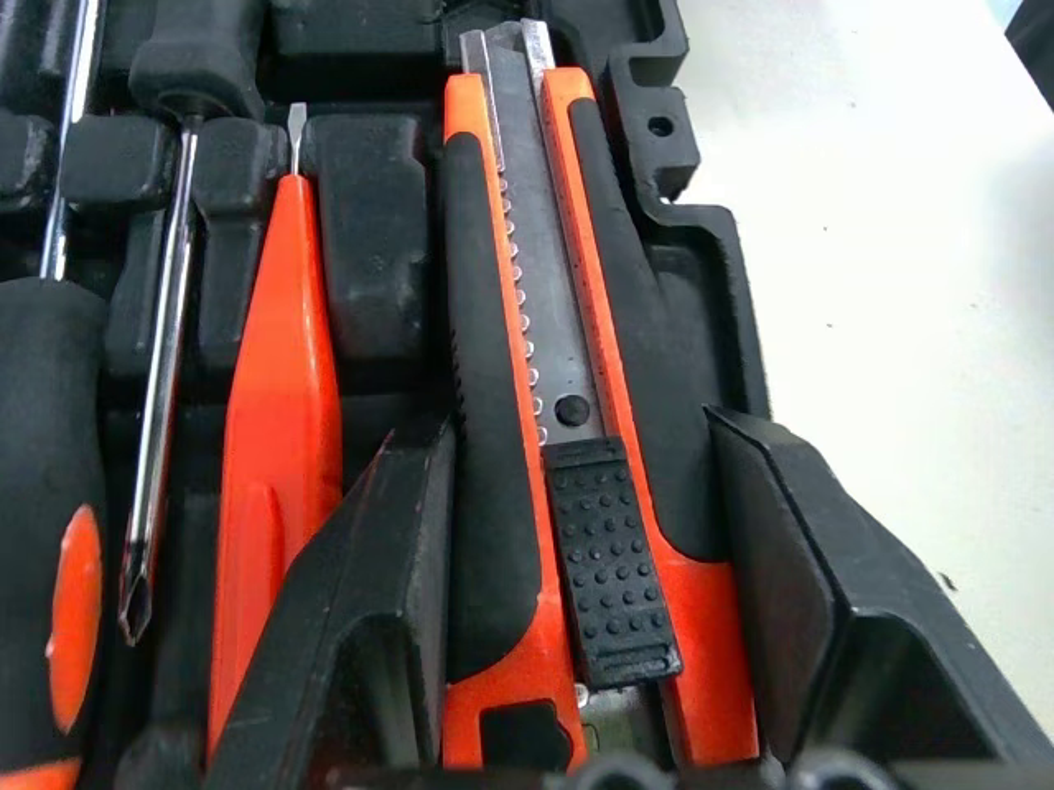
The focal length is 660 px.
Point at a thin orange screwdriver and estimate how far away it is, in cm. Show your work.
Position in the image: (284, 410)
Endpoints: (225, 427), (339, 434)
Size in pixels = sqrt((339 - 225)**2 + (434 - 427)**2) = 114 px
Actual size ~ 1.5 cm
Distance = focal length * actual size / size in pixels = 660 * 1.5 / 114 = 8.7 cm
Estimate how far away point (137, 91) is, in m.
0.112
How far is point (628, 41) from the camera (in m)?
0.132
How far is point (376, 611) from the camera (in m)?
0.061
